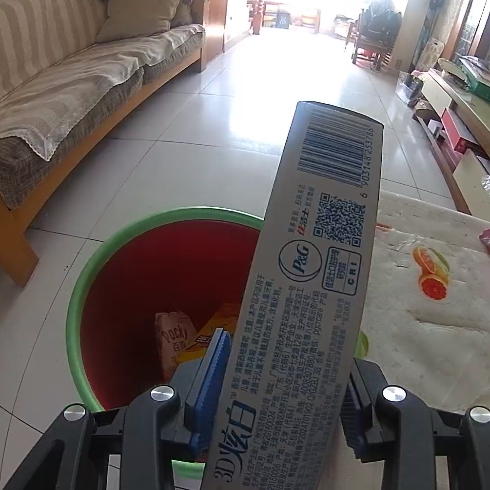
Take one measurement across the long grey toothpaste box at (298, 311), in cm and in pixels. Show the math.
Actual size ≈ 3.6 cm
Endpoints: (243, 299), (360, 326)
Size in pixels = √((360 − 243)² + (326 − 299)²) = 120 px
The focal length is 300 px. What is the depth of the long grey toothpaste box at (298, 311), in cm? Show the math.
Depth = focal length × actual size / size in pixels = 300 × 3.6 / 120 = 9.0 cm
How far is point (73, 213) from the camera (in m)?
0.866
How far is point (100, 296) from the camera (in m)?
0.239
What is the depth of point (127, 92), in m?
0.950
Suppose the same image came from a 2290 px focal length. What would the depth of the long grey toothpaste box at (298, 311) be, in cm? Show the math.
Depth = focal length × actual size / size in pixels = 2290 × 3.6 / 120 = 68.7 cm
